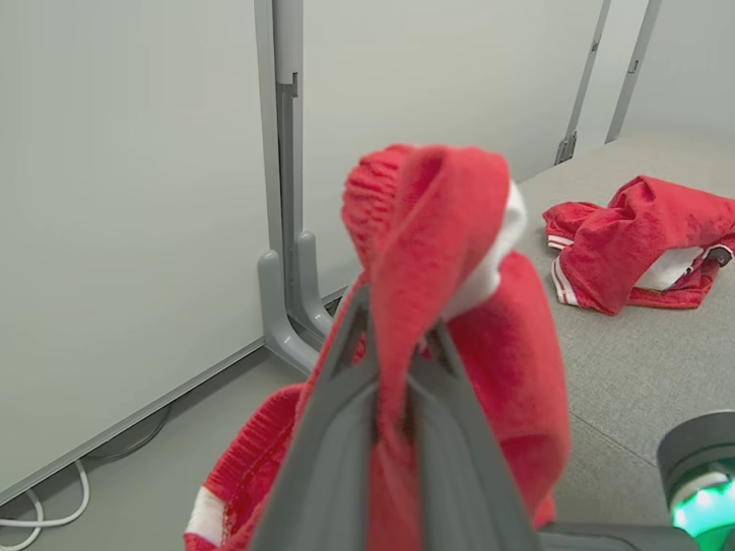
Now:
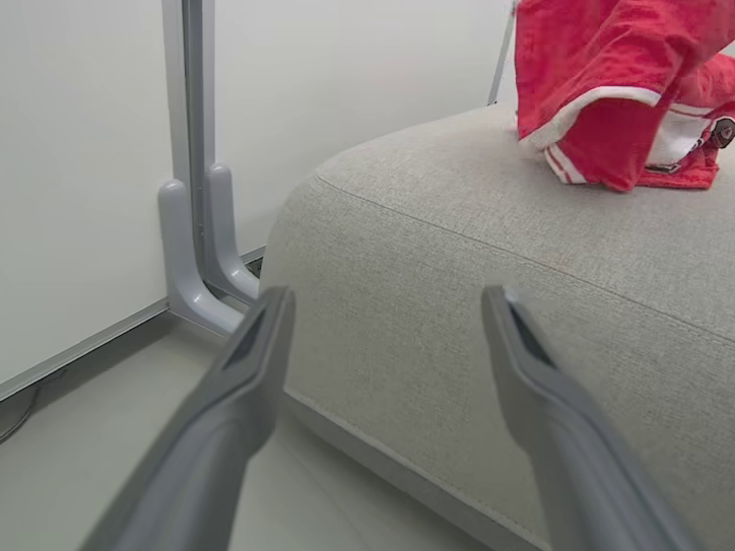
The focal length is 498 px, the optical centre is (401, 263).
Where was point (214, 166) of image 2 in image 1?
[302, 234]
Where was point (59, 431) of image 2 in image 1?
[184, 438]
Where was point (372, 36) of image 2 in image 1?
[441, 104]
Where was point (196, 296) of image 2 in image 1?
[286, 338]
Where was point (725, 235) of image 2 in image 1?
[685, 365]
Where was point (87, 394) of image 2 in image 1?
[204, 409]
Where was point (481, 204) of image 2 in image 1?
hidden
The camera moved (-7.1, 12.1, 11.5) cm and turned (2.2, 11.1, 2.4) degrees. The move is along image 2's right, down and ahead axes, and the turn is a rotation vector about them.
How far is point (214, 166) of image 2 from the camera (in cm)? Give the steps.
Match in image 1: (302, 234)
Lens distortion: small
With the camera's turn undone = (302, 234) rotated by (-2.2, -11.1, -2.4) degrees = (196, 259)
Shift in y = 259 − 166 = 93 px
Pixels from centre = 259 − 263 = -4 px
Depth = (focal length × move down − pixels from centre × move ahead) / shift = (498 × 12.1 − (-4) × 11.5) / 93 = (6025.8 − (-46)) / 93 = 6071.8 / 93 = 65.3 cm
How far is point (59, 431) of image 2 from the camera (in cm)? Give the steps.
Match in image 1: (184, 438)
Lens distortion: too large to triangulate
Depth ≈ 55.1 cm
